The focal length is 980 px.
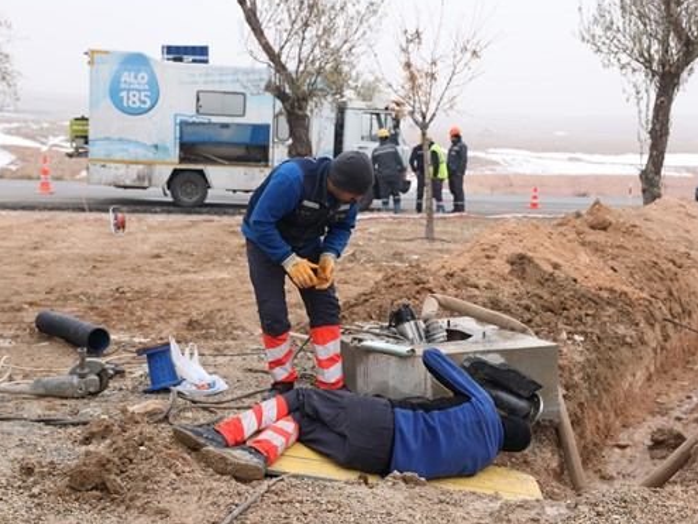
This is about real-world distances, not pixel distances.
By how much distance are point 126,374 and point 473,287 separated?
325cm

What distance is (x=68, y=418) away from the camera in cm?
622

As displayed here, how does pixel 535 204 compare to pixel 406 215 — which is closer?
pixel 406 215

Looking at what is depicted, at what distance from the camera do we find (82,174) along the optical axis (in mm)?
38336

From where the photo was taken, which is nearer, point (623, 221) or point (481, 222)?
point (623, 221)

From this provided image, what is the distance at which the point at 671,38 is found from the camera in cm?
1768

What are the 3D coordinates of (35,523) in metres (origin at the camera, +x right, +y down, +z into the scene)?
(-1.49, 1.24, 4.66)

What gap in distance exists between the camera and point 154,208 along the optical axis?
21124 millimetres

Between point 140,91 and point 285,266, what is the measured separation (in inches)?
585

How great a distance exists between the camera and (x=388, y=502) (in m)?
4.80

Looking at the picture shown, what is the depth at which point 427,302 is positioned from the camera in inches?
300

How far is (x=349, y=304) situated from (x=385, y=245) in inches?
250

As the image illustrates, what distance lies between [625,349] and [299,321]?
10.2 ft

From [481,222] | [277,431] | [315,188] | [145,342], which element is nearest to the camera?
[277,431]

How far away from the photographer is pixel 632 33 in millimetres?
17963

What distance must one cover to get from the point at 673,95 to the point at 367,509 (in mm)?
15524

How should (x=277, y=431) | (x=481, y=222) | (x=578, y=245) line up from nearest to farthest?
(x=277, y=431), (x=578, y=245), (x=481, y=222)

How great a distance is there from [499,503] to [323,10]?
14.4 m

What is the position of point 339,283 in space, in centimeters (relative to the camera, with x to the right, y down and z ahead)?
(-12, 26, 1213)

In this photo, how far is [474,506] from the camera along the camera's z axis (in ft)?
16.1

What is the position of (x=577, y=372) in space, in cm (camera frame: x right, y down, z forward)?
(189, 91, 816)

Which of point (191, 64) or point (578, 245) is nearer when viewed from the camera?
point (578, 245)

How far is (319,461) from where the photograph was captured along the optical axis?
18.1 ft
